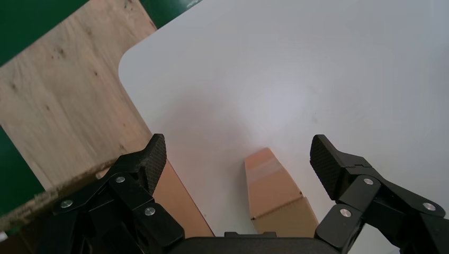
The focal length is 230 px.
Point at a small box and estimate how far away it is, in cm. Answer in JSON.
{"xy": [281, 212], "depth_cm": 19.7}
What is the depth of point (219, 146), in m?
0.444
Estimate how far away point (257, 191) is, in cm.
25.1
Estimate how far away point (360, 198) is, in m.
0.092
